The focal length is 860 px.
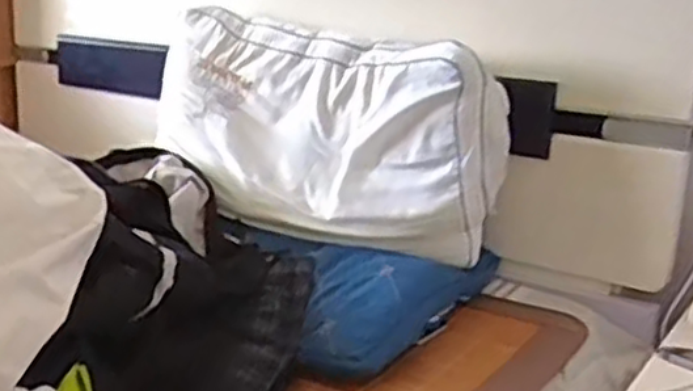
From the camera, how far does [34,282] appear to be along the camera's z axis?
807 mm

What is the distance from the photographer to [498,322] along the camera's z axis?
1.295m

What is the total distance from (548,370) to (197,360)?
47.8 cm

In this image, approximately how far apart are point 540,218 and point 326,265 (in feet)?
1.355

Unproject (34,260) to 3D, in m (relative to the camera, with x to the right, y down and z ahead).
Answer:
(-0.300, 0.063, 0.810)

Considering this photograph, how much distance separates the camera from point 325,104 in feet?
4.779

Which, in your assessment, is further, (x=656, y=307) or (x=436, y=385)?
(x=656, y=307)

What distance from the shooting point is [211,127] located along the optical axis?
152.9 centimetres

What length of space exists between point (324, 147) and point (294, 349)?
397mm

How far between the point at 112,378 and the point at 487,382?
0.476 metres

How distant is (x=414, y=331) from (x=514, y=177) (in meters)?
0.374

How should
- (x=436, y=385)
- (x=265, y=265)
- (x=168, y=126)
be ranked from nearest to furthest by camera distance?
(x=436, y=385), (x=265, y=265), (x=168, y=126)

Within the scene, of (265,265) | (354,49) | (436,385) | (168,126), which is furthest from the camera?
(168,126)

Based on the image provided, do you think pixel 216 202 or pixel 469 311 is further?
pixel 216 202

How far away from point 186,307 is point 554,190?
66.7 centimetres

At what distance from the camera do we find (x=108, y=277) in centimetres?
95.1

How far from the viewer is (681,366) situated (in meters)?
1.140

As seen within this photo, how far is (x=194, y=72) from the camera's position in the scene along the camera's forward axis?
157.8 cm

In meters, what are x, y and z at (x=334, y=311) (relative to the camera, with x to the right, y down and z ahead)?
(-0.018, 0.165, 1.223)

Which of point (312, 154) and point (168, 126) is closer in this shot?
point (312, 154)

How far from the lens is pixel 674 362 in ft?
3.778

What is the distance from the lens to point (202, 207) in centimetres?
142.8

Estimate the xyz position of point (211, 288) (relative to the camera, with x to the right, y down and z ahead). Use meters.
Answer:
(-0.182, 0.124, 1.145)
